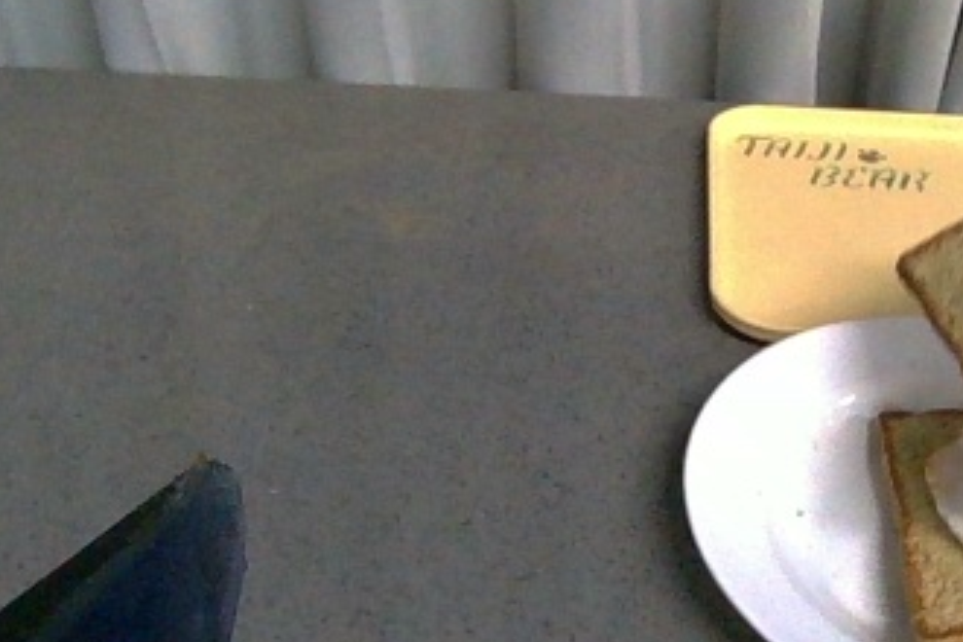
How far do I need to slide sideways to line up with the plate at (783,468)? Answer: 6.0 centimetres right
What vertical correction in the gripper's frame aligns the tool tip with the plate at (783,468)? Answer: 21.2 centimetres down
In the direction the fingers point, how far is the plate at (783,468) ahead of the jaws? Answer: about 25.6 centimetres
